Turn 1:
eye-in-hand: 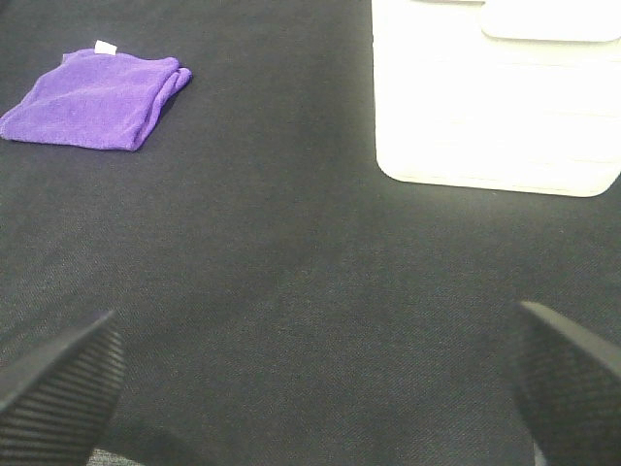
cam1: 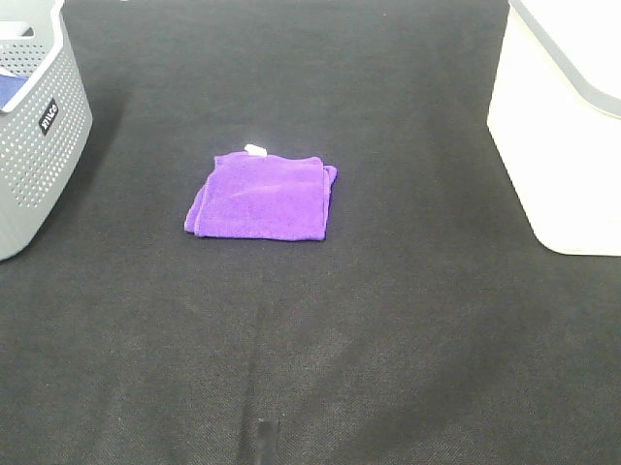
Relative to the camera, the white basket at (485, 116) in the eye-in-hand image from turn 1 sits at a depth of 0.379 metres.
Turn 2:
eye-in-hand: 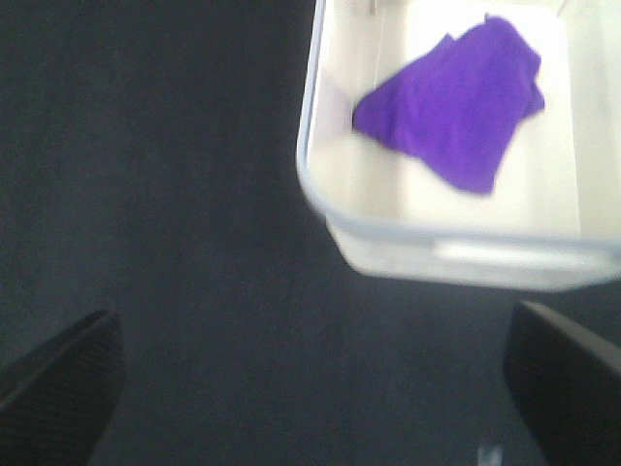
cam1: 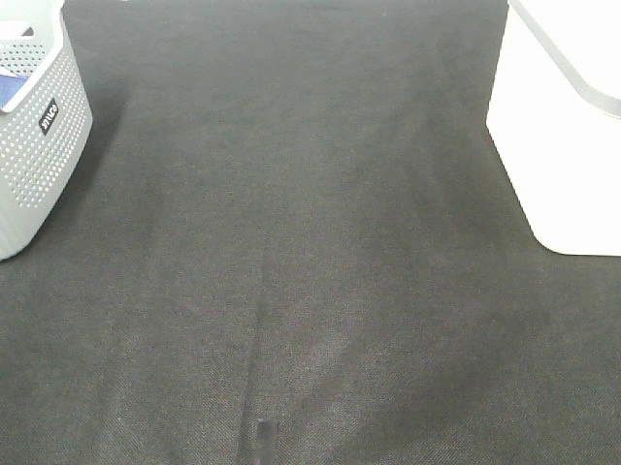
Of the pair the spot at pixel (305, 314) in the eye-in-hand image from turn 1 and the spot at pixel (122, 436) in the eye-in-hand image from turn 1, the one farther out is the spot at pixel (305, 314) in the eye-in-hand image from turn 1.
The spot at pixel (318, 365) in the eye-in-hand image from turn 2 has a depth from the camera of 0.428 metres.
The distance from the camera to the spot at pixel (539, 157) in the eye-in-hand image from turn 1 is 0.409 metres.
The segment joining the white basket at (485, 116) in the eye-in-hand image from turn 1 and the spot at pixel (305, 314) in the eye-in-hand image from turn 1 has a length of 0.211 metres.
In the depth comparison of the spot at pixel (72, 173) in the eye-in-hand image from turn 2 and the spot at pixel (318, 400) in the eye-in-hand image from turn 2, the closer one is the spot at pixel (318, 400) in the eye-in-hand image from turn 2.
